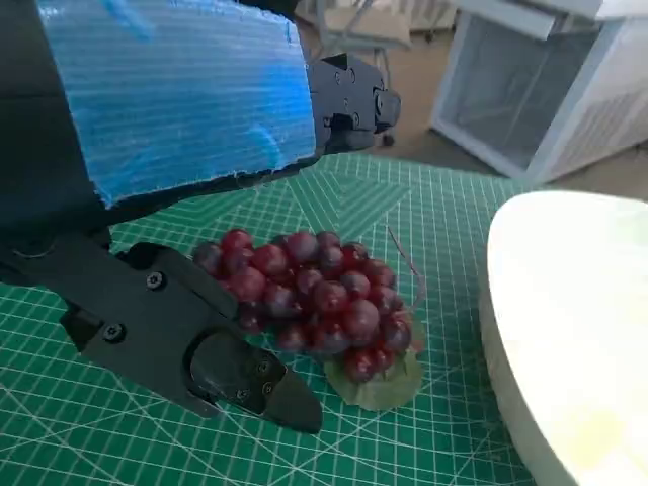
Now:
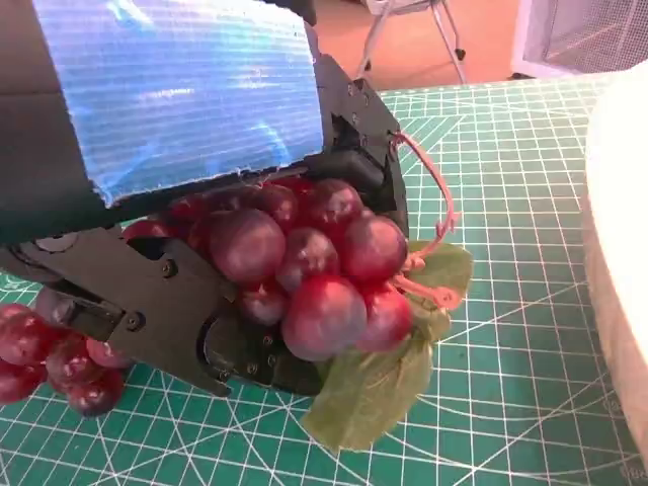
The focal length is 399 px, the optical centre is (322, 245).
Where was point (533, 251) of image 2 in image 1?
[448, 286]
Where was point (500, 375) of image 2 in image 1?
[428, 350]
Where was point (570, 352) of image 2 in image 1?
[462, 342]
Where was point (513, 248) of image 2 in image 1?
[438, 283]
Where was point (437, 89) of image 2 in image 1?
[396, 161]
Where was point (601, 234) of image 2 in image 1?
[488, 286]
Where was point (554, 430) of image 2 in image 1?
[451, 377]
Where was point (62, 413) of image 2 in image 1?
hidden
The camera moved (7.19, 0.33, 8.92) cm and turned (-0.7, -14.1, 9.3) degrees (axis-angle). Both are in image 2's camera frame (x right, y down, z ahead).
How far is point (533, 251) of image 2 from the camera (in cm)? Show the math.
Same point in image 1: (448, 286)
Lens distortion: small
With the camera's turn undone = (448, 286) rotated by (0.7, 14.1, -9.3) degrees = (573, 254)
Parallax in x = 573 - 533 = 40 px
Pixels from centre = 573 - 322 = 251 px
Depth = (focal length * move right - pixels from centre * move ahead) / parallax = (399 * 7.19 - 251 * 8.92) / 40 = (2868.81 - 2238.92) / 40 = 629.89 / 40 = 15.7 cm
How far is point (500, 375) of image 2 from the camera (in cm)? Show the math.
Same point in image 1: (428, 350)
Lens distortion: small
With the camera's turn undone = (428, 350) rotated by (0.7, 14.1, -9.3) degrees = (560, 327)
Parallax in x = 560 - 500 = 60 px
Pixels from centre = 560 - 322 = 238 px
Depth = (focal length * move right - pixels from centre * move ahead) / parallax = (399 * 7.19 - 238 * 8.92) / 60 = (2868.81 - 2122.96) / 60 = 745.85 / 60 = 12.4 cm
